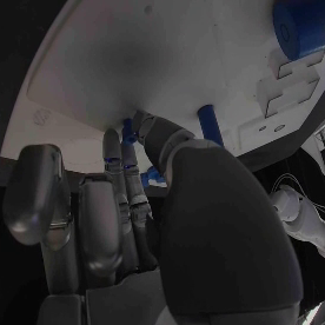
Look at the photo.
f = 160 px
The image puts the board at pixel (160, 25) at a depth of 0.070 m.
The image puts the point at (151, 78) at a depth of 0.099 m.
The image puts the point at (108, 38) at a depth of 0.069 m.
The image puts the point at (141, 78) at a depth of 0.097 m.
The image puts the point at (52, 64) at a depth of 0.069 m.
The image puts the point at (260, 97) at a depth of 0.151 m.
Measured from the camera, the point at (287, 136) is 0.330 m away.
